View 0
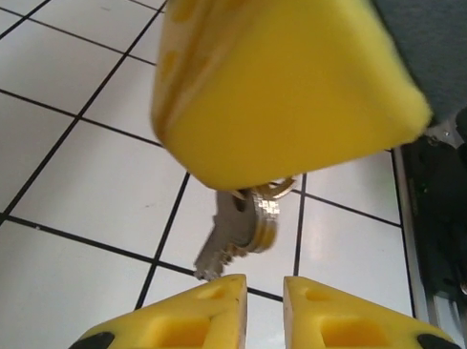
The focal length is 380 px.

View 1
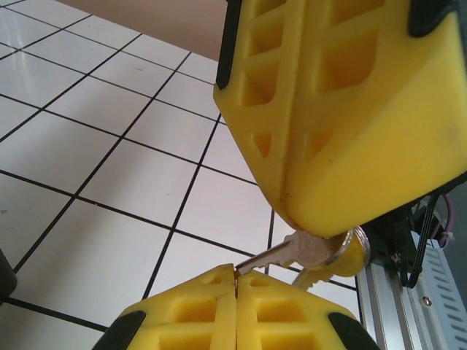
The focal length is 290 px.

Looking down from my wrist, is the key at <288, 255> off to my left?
No
